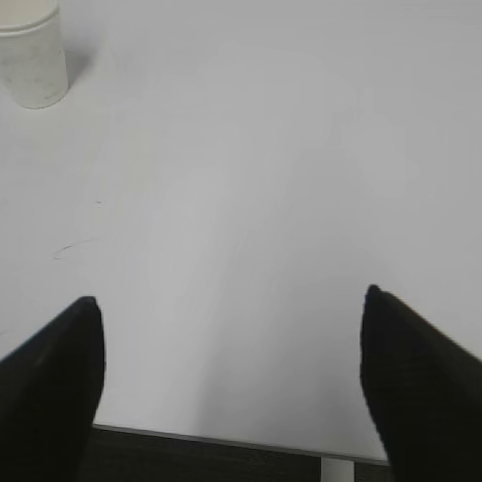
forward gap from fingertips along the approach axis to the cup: 32.1cm
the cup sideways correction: left by 16.2cm
